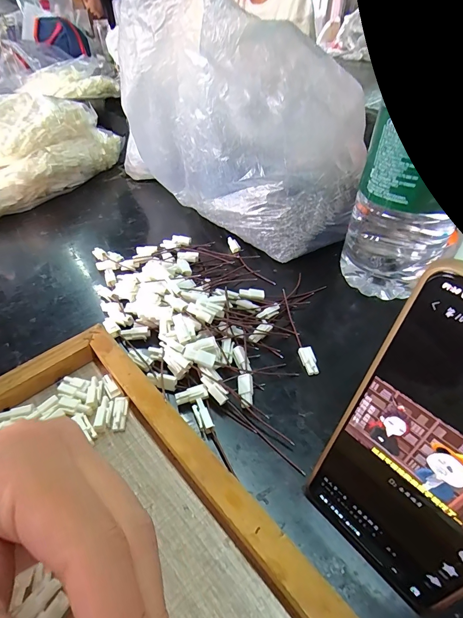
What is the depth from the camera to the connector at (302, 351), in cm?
31.4
